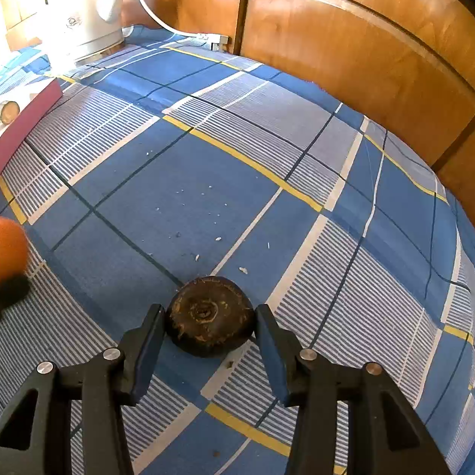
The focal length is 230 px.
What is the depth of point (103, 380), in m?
0.062
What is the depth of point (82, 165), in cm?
16.7
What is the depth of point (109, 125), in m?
0.189
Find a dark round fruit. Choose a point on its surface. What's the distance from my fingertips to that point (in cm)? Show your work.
Where the fingertips would meet: at (210, 311), depth ≈ 12.9 cm
Dark round fruit: at (210, 317), depth ≈ 10.9 cm
Forward = object depth − fingertip depth = 10.9 − 12.9 = -2.0 cm
Right of the fingertips ≈ 0.0 cm
Down from the fingertips ≈ -0.3 cm
Straight-line distance = √(forward² + right² + down²) = √((-2.0)² + 0.0² + (-0.3)²) = 2.0 cm
